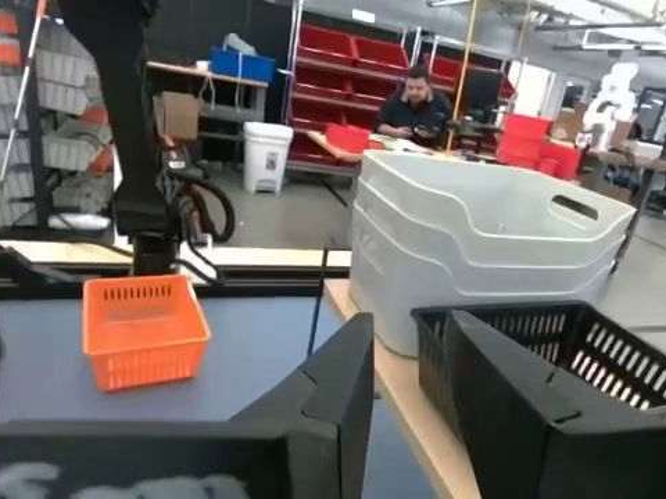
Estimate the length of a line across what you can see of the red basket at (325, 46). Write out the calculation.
Actual size ≈ 48.0 cm
Edges: (299, 39), (356, 52)
Apparent size = √((356 - 299)² + (52 - 39)²) = 58 px
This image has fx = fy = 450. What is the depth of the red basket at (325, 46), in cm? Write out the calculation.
Distance = focal length × actual size / apparent size = 450 × 48.0 / 58 = 372.4 cm
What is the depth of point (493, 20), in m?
4.380
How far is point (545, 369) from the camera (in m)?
0.073
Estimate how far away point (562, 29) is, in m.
4.266
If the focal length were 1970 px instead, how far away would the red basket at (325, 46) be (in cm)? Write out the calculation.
Distance = focal length × actual size / apparent size = 1970 × 48.0 / 58 = 1630.3 cm
